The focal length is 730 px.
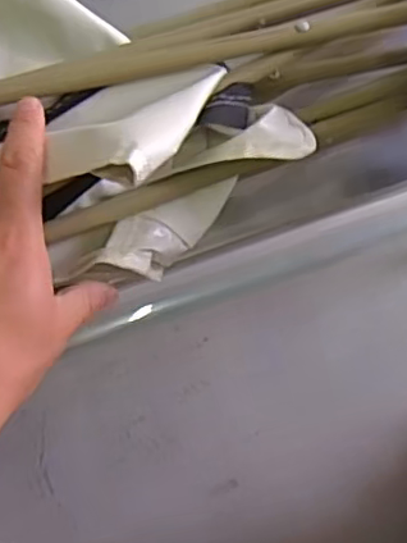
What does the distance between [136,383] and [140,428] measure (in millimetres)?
55

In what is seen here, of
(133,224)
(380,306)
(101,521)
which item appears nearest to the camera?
(133,224)

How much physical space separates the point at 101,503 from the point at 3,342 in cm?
61.0

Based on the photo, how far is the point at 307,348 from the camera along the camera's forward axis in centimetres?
96.6

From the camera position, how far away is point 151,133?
38.2 cm

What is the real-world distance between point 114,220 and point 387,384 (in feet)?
2.10

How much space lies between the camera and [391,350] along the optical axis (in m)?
0.98

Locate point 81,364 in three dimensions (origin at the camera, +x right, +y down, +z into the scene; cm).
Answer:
(-15.4, 11.7, 91.5)

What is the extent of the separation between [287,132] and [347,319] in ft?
1.88

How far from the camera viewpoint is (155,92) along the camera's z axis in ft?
1.47

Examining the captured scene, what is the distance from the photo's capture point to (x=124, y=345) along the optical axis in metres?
0.93

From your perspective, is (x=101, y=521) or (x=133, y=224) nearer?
(x=133, y=224)

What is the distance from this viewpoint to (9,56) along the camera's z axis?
1.491 feet

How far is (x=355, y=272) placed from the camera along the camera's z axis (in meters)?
0.98

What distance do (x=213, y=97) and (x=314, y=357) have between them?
0.59 m

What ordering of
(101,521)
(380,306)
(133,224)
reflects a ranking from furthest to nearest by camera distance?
(380,306) > (101,521) > (133,224)

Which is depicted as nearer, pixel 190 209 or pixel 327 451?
pixel 190 209

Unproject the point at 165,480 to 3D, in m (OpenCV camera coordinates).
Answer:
(-0.048, 0.259, 0.917)

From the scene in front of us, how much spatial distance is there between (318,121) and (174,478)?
0.57 meters

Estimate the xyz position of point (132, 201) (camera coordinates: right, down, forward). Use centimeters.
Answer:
(-4.3, -4.2, 43.6)

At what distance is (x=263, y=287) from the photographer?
96.8 cm

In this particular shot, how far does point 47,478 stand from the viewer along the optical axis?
89.3cm

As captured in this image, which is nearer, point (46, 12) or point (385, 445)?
point (46, 12)
